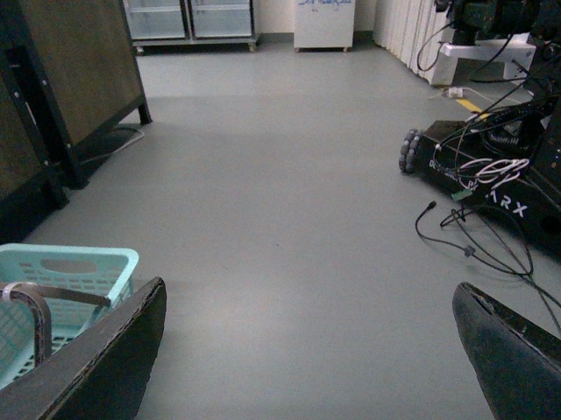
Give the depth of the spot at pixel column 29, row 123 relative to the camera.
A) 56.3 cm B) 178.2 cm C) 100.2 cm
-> C) 100.2 cm
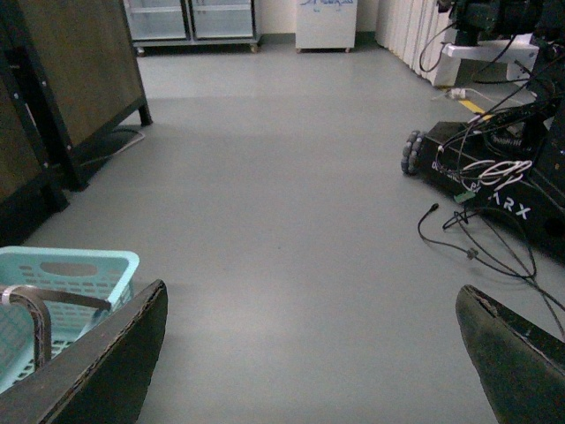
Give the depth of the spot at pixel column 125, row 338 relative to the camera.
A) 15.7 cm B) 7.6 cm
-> B) 7.6 cm
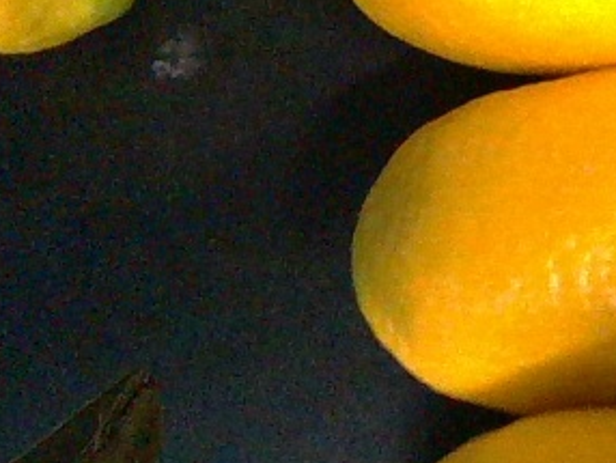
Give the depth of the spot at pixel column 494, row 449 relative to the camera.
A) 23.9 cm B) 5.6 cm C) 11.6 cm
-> C) 11.6 cm
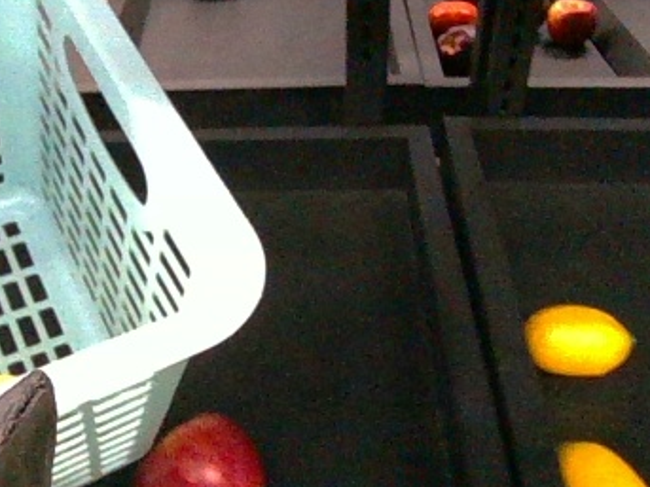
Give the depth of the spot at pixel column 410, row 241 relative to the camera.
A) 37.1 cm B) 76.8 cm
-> B) 76.8 cm
